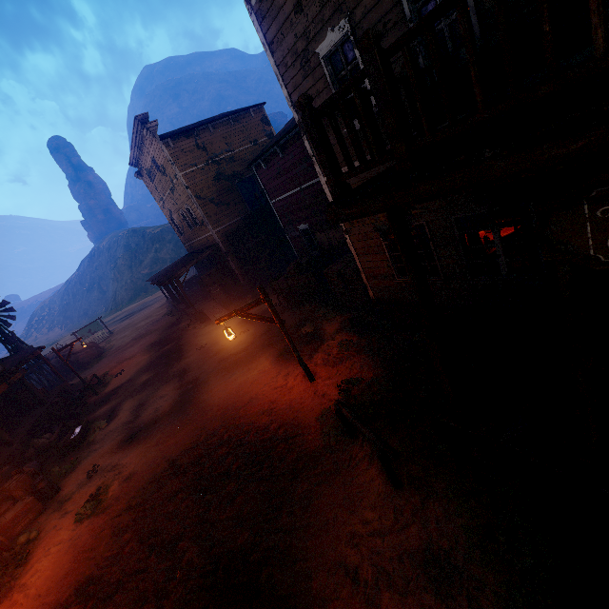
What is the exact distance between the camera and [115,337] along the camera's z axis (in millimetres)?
32562

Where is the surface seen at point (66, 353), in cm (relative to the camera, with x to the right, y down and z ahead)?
(-2081, 428, 2658)

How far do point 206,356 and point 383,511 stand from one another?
1199 centimetres

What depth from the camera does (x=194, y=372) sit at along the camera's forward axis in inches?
557

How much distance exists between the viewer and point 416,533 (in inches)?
183

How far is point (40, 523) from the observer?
366 inches

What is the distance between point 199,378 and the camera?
43.9 ft

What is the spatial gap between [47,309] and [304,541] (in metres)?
95.8

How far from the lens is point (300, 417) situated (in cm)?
816

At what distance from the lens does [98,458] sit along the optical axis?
11219mm

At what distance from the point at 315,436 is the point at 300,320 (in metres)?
7.01

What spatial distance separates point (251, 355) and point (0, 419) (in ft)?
48.4

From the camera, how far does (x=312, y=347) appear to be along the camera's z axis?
36.6 feet

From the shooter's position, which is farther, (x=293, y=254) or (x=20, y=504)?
(x=293, y=254)

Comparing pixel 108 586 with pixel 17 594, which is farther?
pixel 17 594

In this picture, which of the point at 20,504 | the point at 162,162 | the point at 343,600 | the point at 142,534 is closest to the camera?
the point at 343,600

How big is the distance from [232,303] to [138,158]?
13971 millimetres

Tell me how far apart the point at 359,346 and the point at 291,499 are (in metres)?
4.90

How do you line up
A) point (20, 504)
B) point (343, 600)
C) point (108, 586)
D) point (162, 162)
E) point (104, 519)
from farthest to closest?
1. point (162, 162)
2. point (20, 504)
3. point (104, 519)
4. point (108, 586)
5. point (343, 600)

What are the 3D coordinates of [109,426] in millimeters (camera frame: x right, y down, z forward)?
(-8428, 5296, 13188)

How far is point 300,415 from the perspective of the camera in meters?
8.21

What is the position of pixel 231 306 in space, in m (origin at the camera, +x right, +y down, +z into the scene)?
(-4.99, 0.16, 20.86)

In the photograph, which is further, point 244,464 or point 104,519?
point 104,519
